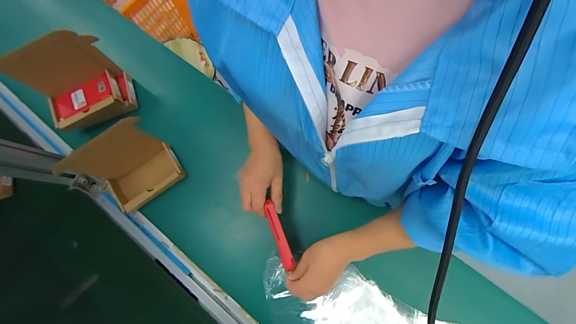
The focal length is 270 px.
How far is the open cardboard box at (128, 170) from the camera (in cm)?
48.7
